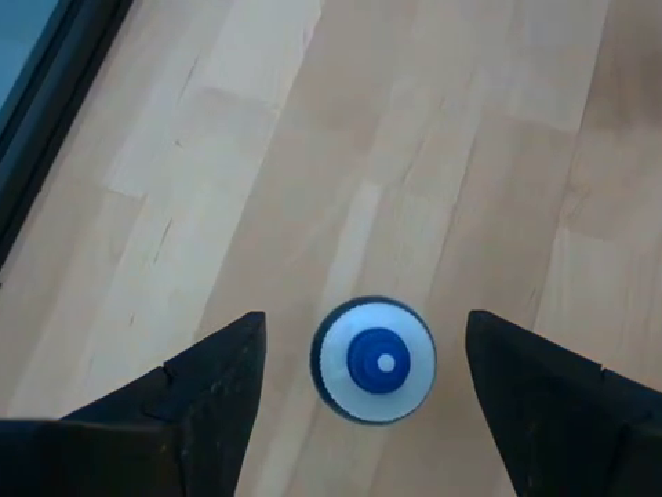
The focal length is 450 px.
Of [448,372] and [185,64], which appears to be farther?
[185,64]

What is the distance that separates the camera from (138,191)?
0.678ft

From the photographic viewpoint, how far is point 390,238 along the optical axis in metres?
0.197

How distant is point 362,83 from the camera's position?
0.214 m

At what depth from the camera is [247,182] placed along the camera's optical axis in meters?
0.206

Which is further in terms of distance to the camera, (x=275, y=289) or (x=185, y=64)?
(x=185, y=64)

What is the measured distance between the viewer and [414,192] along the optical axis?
201mm

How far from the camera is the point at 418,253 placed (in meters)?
0.195

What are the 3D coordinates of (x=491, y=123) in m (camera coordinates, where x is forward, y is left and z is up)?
(0.207, -0.074, 0.058)

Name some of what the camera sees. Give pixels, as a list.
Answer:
- blue-and-white cap (371,362)

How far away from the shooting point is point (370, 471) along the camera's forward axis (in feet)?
0.579

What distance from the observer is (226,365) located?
75 mm

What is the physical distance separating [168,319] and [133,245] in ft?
0.126

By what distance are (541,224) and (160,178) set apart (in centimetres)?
17.4

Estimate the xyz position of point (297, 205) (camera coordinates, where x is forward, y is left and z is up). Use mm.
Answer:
(202, 15, 20)

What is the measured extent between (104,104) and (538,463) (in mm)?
231

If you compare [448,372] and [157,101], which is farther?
[157,101]

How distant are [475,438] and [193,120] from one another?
0.188 metres
